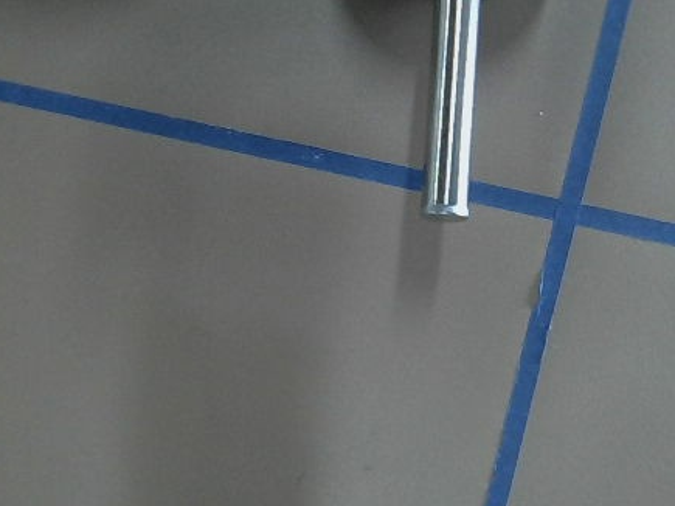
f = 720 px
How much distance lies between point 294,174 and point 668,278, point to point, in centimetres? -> 17.8
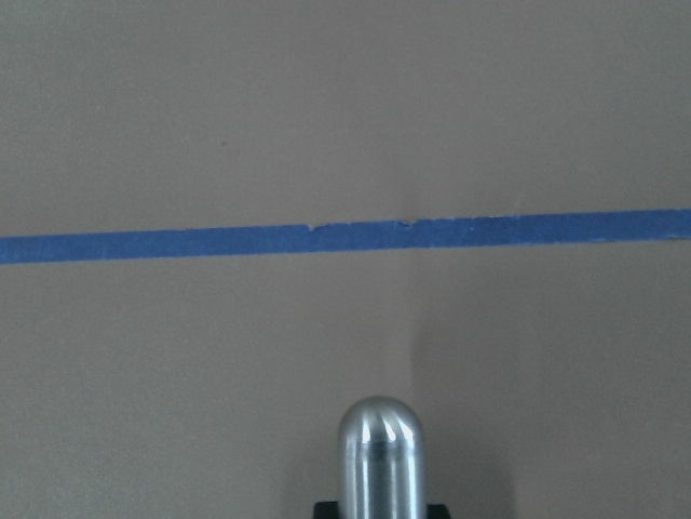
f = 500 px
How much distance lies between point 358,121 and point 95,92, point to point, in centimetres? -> 9.4
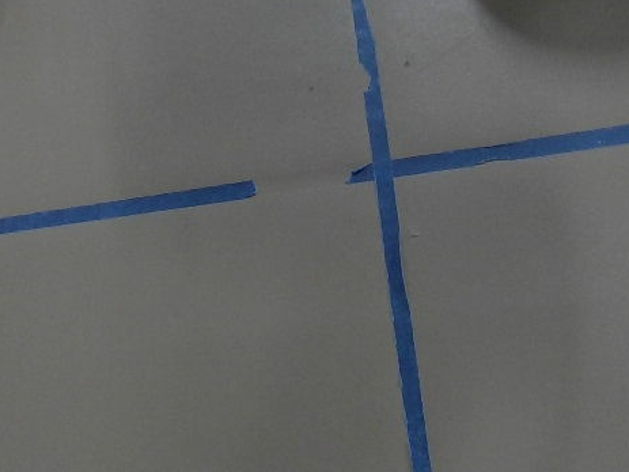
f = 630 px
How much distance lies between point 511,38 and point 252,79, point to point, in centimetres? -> 14.5
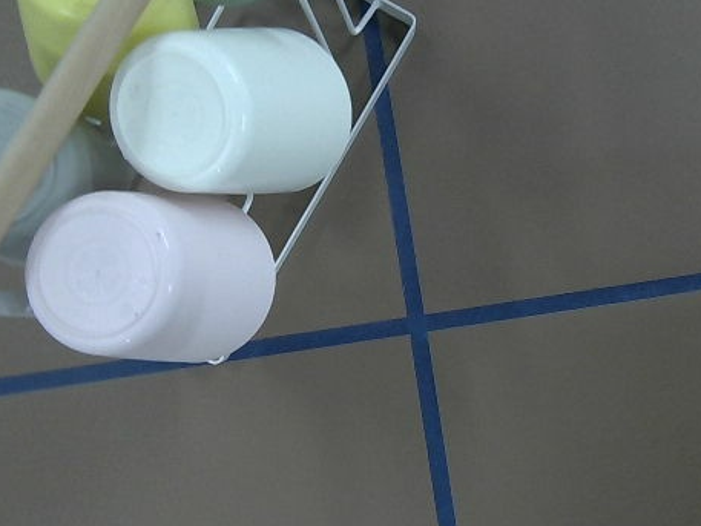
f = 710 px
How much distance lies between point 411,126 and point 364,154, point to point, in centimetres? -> 3.2
